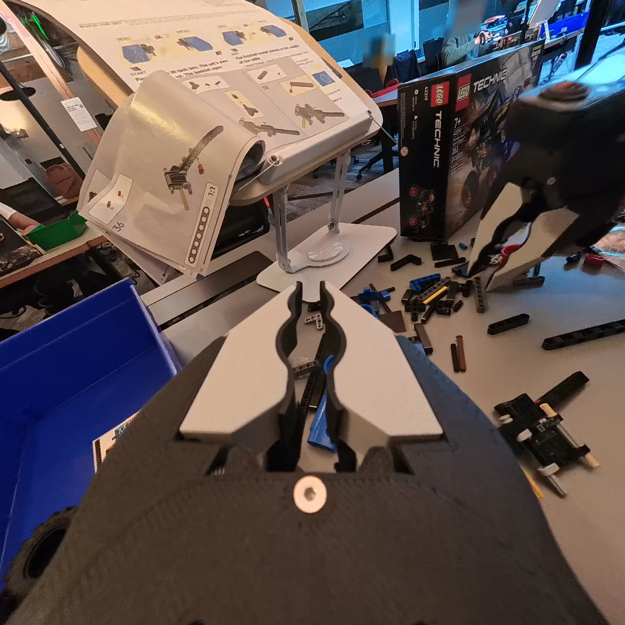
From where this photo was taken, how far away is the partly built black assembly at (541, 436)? 172 millimetres.
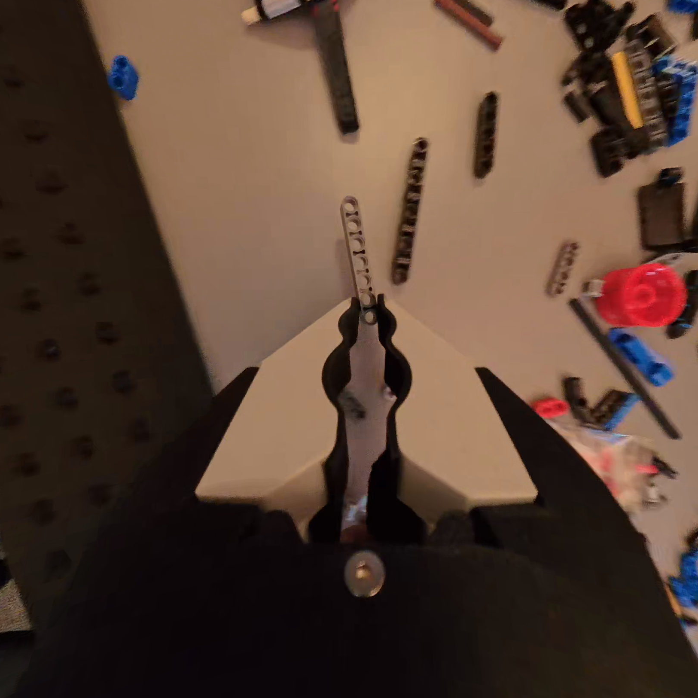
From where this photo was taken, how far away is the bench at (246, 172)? 167 millimetres.
